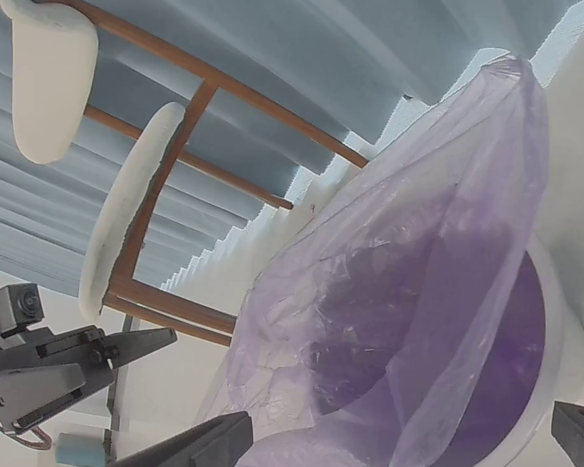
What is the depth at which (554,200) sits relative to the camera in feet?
1.049

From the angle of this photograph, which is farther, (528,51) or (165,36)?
(165,36)

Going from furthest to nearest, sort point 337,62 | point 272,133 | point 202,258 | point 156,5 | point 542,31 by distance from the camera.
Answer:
point 202,258, point 272,133, point 337,62, point 156,5, point 542,31

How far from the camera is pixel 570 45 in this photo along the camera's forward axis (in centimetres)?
36.2

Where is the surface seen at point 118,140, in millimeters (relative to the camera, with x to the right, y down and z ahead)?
(-495, -255, 909)

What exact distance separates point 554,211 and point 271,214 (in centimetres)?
91.0

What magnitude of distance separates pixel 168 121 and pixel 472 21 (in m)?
0.544

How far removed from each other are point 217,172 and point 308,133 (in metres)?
0.349

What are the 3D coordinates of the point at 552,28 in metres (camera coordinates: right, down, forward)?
(0.423, -0.386, 0.400)

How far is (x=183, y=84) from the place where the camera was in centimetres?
67.7

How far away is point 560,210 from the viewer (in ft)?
1.010

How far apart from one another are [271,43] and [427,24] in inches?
11.17

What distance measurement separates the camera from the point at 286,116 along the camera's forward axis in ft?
2.151

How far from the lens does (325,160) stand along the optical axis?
88.7 cm

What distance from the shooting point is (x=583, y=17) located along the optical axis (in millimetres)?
349

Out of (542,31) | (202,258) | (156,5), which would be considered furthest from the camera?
(202,258)

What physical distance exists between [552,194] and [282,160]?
73.5 cm

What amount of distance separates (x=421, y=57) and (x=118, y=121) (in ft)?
2.310

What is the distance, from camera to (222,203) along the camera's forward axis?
114.9 centimetres

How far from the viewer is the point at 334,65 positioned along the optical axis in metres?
0.625

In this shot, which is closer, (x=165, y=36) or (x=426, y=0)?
(x=426, y=0)

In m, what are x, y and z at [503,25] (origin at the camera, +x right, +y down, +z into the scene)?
(0.321, -0.363, 0.418)
